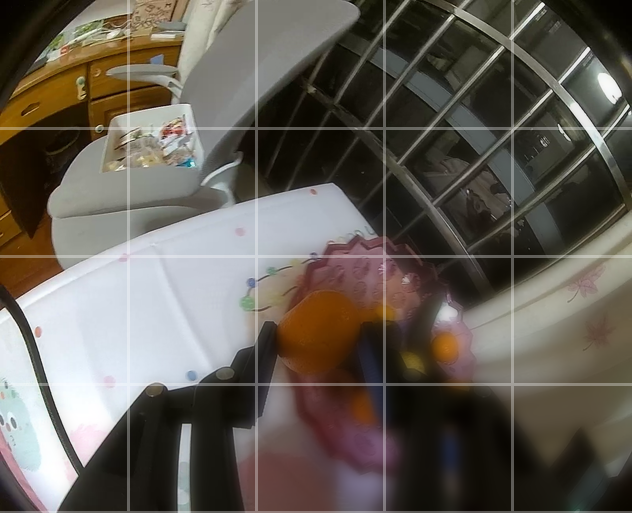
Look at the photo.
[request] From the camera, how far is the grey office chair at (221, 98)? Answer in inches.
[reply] roughly 13.9 inches
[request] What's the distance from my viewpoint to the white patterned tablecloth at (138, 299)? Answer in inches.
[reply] roughly 8.0 inches
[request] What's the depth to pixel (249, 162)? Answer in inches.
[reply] roughly 33.4 inches
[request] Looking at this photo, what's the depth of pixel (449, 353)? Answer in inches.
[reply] roughly 10.5 inches
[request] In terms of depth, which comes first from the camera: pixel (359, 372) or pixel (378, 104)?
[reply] pixel (359, 372)
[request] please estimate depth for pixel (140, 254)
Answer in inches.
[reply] roughly 8.8 inches
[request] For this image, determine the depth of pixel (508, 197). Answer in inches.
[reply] roughly 13.1 inches
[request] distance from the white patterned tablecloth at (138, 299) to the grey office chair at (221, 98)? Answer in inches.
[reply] roughly 15.1 inches
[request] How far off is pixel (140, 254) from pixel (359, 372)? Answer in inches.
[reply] roughly 10.5 inches
